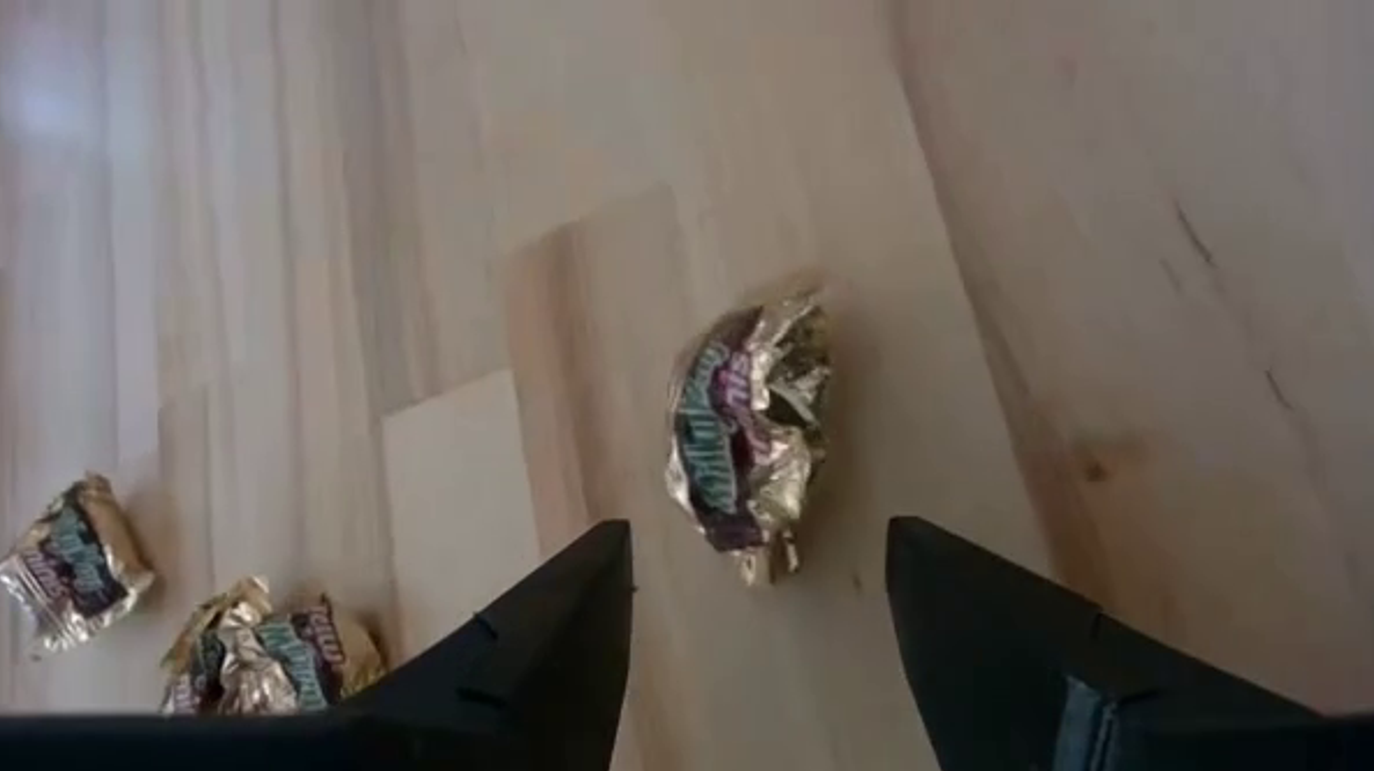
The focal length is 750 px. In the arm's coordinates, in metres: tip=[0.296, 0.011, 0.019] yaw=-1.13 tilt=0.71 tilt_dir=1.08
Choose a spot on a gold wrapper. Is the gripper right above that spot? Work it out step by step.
Gold wrapper: pixel (70, 570)
Going straight down, the gripper lands at: (781, 556)
Error right in the image ≈ -0.211 m
Error up in the image ≈ -0.001 m
Image right, in the arm's axes = (cos(yaw), sin(yaw)) = (cos(-1.13), sin(-1.13)) = (0.427, -0.904)
Image up, in the arm's axes = (-sin(yaw), cos(yaw)) = (0.904, 0.427)
Move = error right · image right + error up · image up = -0.211 · (0.427, -0.904) + (-0.001) · (0.904, 0.427) = (-0.091, 0.190) m
New position = tip + move = (0.296, 0.011) + (-0.091, 0.190) = (0.205, 0.201) m
Length of the move = √((-0.091)² + 0.190²) = 0.211 m
Lined up (within 0.02 m)? 0.211 ≥ 0.02, so no
